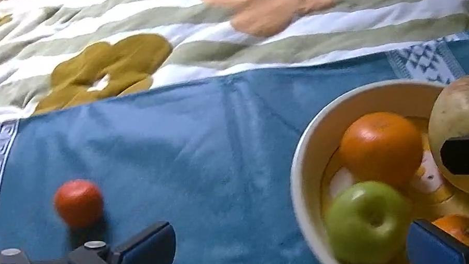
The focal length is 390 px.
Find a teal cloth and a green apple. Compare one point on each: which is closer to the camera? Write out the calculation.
Teal cloth: at (194, 152), depth: about 30.4 cm
Green apple: at (368, 224), depth: about 20.8 cm
Depths: 20.8 < 30.4
Closer: green apple
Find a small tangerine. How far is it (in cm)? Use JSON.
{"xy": [78, 202], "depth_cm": 24.1}
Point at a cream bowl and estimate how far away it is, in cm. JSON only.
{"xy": [298, 162], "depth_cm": 25.5}
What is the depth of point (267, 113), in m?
0.331
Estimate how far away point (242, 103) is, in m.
0.339
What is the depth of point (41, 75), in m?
0.668
